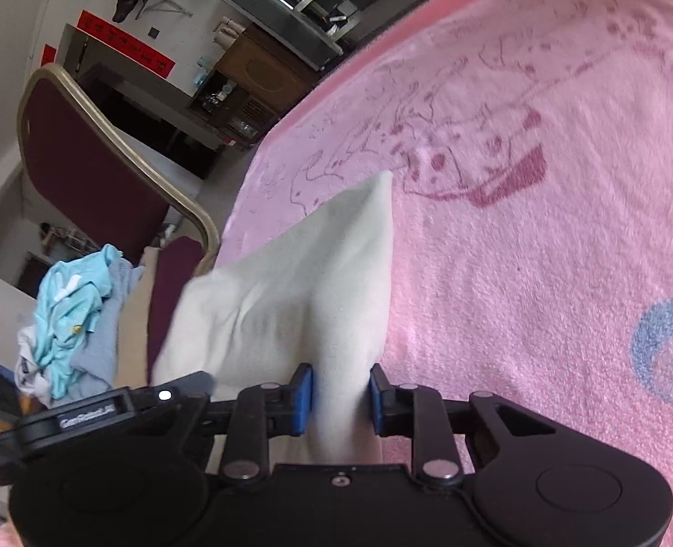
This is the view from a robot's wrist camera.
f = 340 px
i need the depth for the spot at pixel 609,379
84 mm.
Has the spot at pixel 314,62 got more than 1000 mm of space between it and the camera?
Yes.
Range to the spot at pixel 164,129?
3472 mm.
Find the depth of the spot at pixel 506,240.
143 mm.
